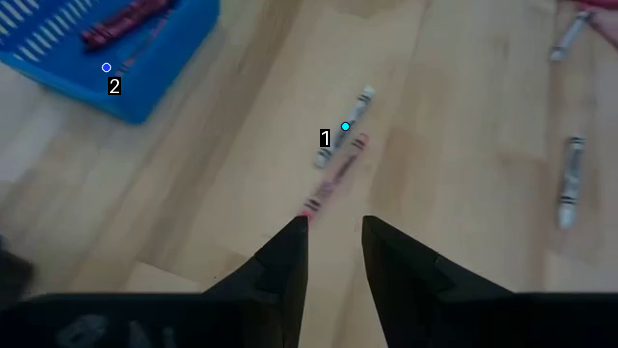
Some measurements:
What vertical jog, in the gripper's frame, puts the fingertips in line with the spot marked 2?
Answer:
You need 5.3 cm up.
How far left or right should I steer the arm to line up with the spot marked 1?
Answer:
Best guess: 1.6 cm to the right.
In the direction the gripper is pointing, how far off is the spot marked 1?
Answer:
15.0 cm.
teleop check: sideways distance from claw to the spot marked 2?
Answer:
Best guess: 17.0 cm to the left.
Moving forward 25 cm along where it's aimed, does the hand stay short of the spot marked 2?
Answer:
no
